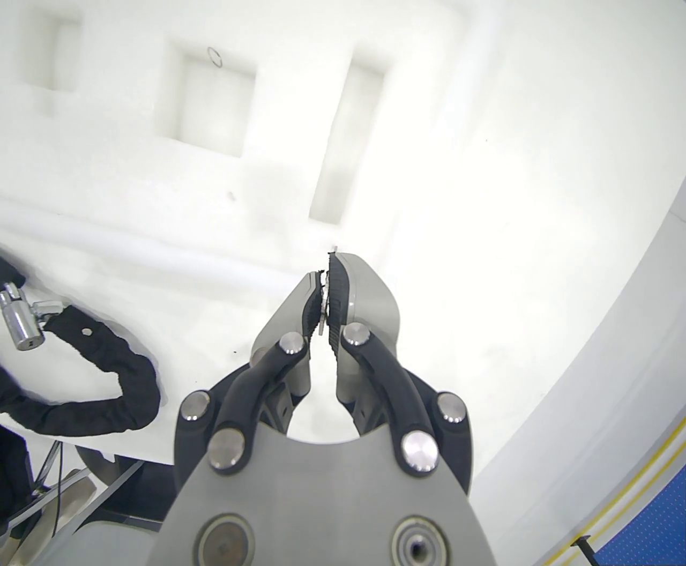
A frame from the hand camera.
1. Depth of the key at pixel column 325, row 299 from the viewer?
It's 12.2 cm away.
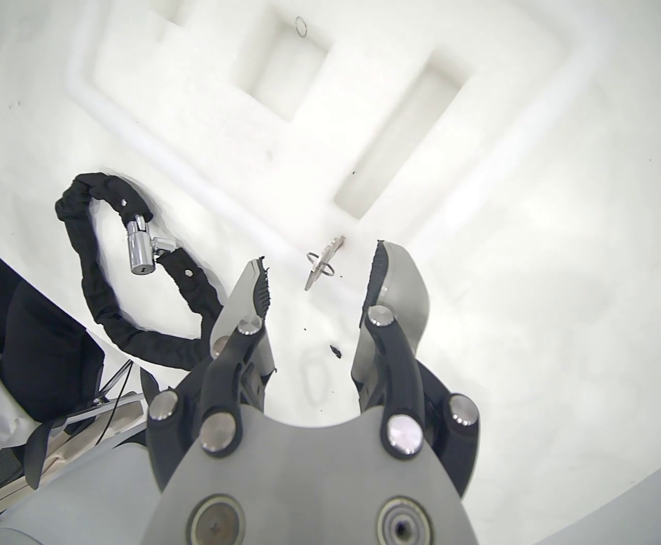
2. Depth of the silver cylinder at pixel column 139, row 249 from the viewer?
It's 20.7 cm away.
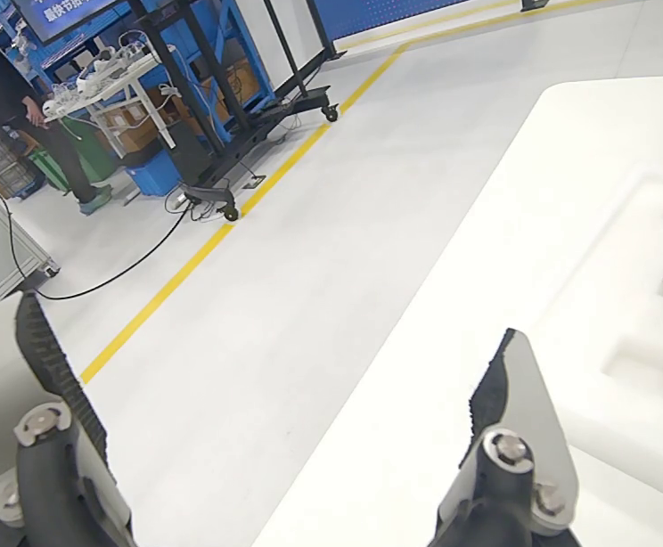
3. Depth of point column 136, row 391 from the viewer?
It's 146.7 cm away.
